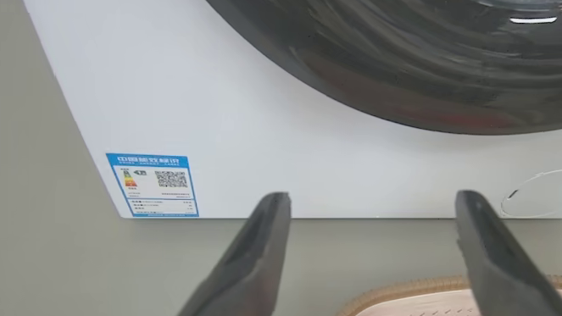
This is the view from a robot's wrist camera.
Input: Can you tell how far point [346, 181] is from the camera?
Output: It's roughly 41.8 centimeters from the lens.
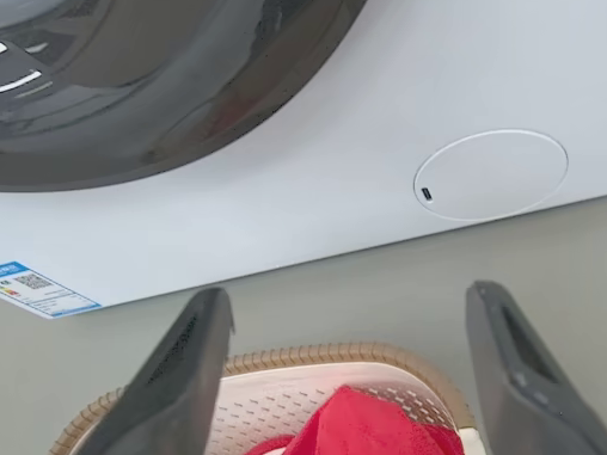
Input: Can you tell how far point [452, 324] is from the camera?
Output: It's roughly 47.3 centimeters from the lens.
